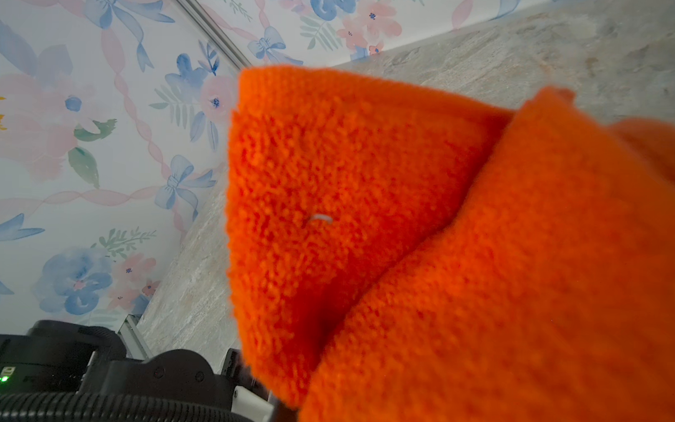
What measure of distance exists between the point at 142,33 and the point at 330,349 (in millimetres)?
890

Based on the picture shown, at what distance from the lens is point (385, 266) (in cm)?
6.5

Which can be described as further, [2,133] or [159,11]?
[159,11]

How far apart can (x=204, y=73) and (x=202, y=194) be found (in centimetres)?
32.5

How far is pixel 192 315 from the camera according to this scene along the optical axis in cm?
56.4

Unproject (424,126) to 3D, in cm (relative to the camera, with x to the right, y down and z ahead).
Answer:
(1.8, -1.7, 6.1)

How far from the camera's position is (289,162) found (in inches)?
2.22

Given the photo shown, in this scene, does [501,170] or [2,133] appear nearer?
[501,170]

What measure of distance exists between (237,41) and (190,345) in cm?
74.2

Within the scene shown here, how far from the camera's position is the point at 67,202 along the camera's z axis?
591 mm

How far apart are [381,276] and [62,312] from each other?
2.849ft

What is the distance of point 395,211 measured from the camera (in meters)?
0.061

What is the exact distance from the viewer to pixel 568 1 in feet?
1.357

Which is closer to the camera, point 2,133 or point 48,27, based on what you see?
point 2,133

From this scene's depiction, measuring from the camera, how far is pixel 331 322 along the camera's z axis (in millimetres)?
65

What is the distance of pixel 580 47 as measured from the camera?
37.2cm

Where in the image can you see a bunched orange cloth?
(459,265)

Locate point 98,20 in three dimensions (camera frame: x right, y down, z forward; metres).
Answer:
(-0.541, -0.403, 0.606)
